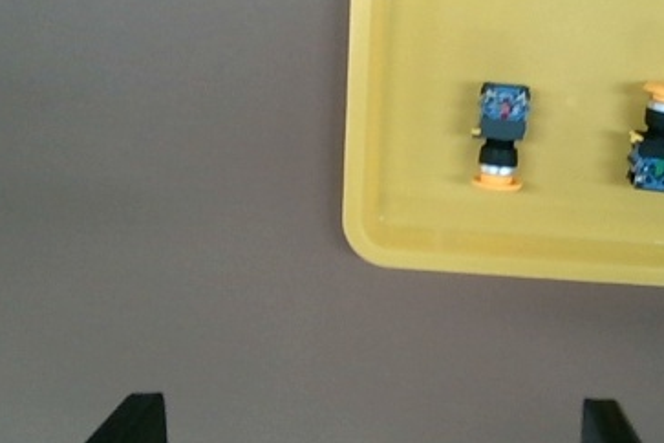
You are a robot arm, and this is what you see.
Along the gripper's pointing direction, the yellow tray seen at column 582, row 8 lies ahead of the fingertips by 0.375 m.
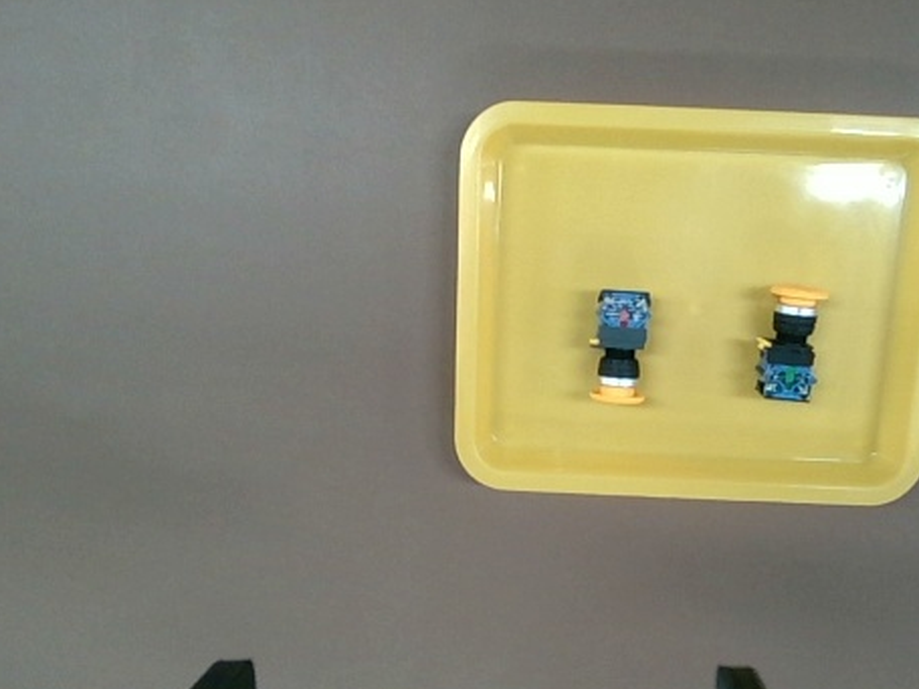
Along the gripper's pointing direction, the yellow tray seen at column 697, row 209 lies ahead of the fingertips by 0.402 m.
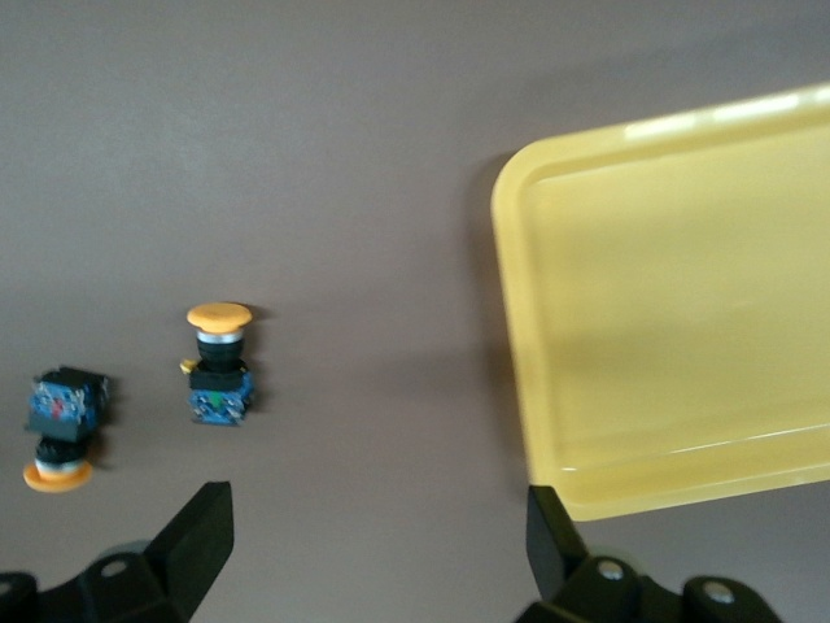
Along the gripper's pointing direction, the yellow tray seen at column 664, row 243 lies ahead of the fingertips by 0.184 m.
